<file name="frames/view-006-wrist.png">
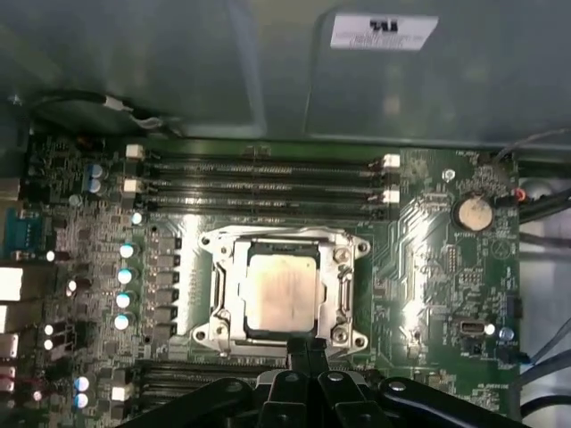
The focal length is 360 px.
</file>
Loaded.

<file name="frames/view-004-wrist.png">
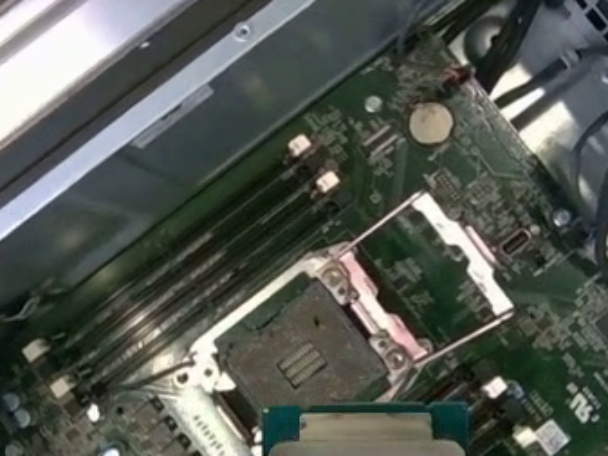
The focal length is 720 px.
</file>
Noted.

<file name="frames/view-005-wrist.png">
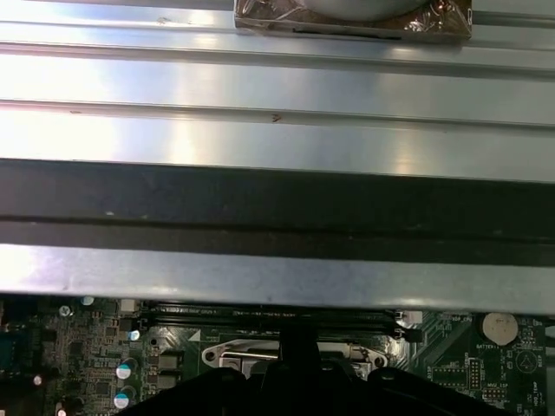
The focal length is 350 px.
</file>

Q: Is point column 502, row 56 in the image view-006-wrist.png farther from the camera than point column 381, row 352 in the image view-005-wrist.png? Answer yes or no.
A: No.
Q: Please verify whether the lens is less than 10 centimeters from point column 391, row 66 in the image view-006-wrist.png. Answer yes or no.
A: No.
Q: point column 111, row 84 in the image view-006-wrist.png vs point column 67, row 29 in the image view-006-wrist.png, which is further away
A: Point column 111, row 84 in the image view-006-wrist.png.
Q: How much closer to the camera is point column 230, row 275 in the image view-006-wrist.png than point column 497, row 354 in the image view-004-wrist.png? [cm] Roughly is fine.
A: 12 centimeters.
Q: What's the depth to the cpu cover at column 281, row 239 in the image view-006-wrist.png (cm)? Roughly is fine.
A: 21 centimeters.
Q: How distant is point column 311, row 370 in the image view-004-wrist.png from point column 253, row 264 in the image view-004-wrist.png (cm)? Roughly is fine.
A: 5 centimeters.
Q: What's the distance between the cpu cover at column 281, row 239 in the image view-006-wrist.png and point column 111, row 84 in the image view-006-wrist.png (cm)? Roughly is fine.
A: 12 centimeters.
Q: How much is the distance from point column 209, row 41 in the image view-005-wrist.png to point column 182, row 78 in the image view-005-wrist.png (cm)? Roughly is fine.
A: 3 centimeters.
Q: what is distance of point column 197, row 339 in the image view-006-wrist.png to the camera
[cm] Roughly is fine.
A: 21 centimeters.
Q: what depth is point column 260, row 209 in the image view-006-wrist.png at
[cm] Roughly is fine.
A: 21 centimeters.
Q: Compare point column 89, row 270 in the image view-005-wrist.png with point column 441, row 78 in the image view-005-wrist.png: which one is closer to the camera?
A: Point column 89, row 270 in the image view-005-wrist.png.
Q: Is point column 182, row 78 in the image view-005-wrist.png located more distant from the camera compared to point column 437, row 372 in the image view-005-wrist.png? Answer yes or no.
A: Yes.
